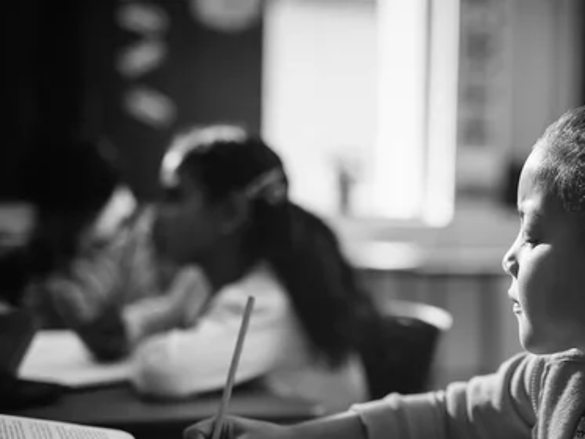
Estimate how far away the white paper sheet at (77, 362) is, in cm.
170.1
